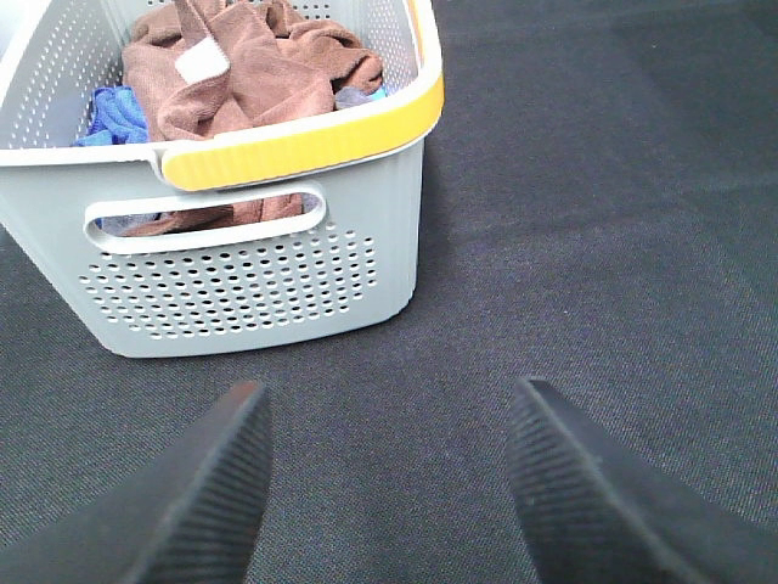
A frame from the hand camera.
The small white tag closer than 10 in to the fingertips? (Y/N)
N

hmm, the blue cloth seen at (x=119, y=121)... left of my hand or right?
left

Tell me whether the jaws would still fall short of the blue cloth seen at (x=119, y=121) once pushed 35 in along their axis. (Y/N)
N

